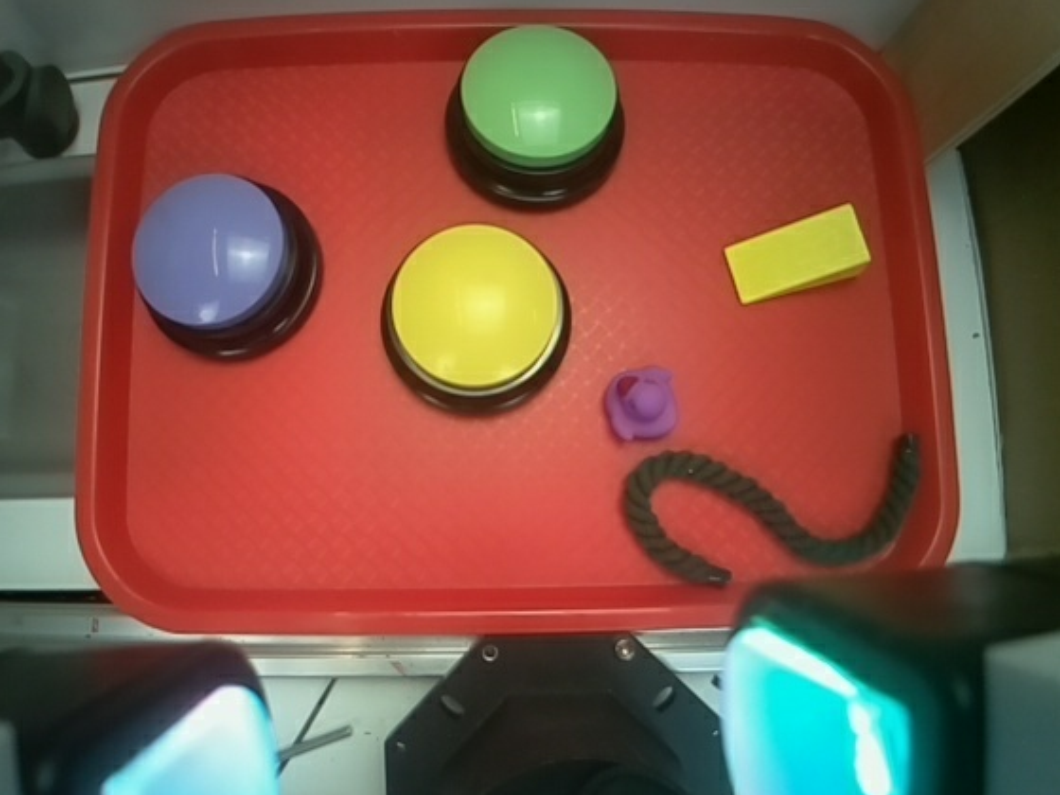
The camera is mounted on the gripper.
- How much jaw opening does the yellow wedge require? Measure in centimeters.
- Approx. 3.2 cm.
- The yellow wedge — real length? Measure in centimeters.
- Approx. 6.4 cm.
- width of the yellow button? Measure in centimeters.
- Approx. 7.9 cm.
- Now find how far the red tray located at (311, 542) is from the purple duck located at (640, 402). Measure in centimeters.
- Approx. 16.4 cm.
